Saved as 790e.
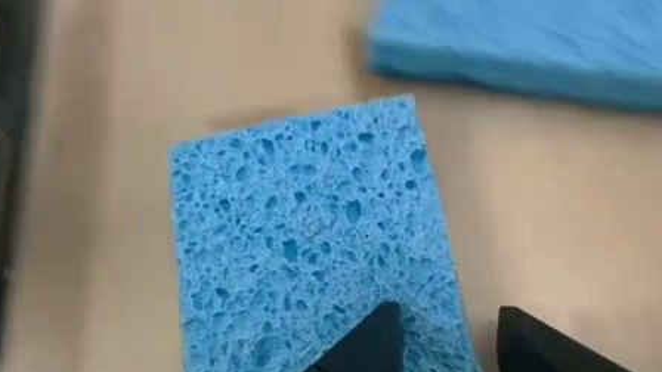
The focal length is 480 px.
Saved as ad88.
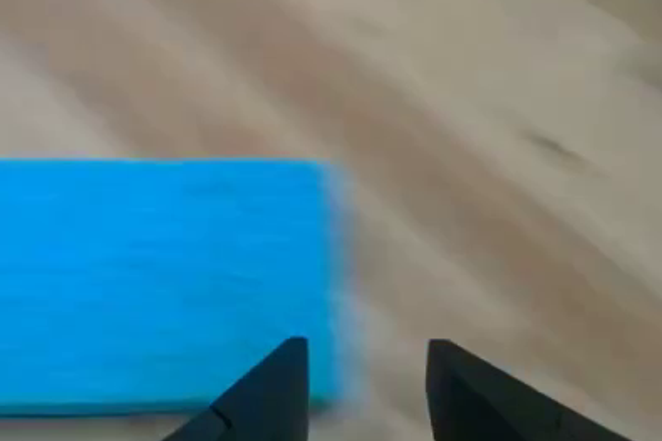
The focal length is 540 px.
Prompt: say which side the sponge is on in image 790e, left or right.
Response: right

